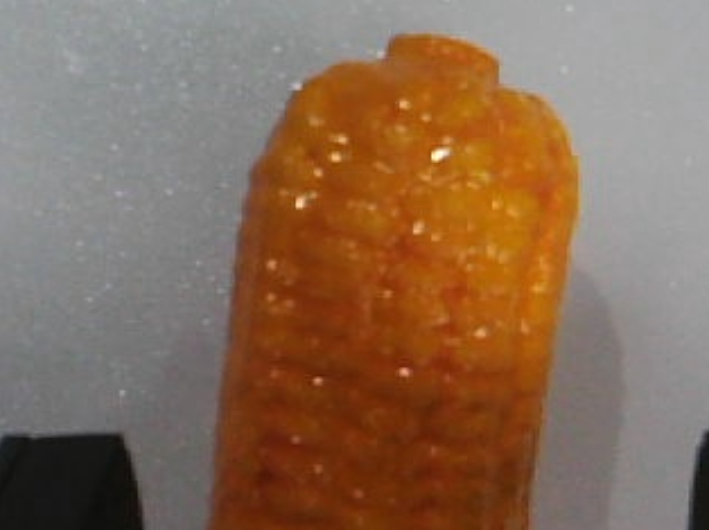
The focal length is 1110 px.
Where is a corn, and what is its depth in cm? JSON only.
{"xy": [412, 183], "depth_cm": 13.6}
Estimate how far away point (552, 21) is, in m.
0.186
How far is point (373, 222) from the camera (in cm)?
13.5
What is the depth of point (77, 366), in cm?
17.4
